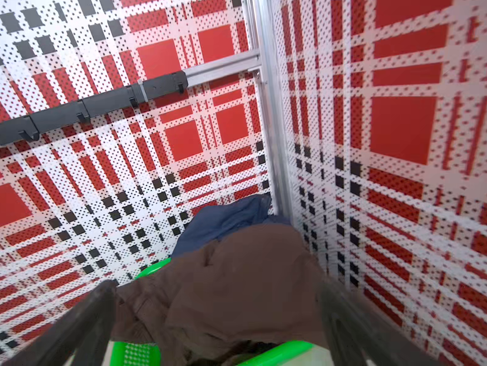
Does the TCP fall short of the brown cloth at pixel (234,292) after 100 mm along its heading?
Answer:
yes
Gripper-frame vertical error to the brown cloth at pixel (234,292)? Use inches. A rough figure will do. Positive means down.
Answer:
10
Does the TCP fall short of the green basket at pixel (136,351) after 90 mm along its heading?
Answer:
yes
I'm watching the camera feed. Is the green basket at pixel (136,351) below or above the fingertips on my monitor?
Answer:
below
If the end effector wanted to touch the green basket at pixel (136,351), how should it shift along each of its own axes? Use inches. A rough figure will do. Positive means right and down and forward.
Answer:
(-6, 13, 5)
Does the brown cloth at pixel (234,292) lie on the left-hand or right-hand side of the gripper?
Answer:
right
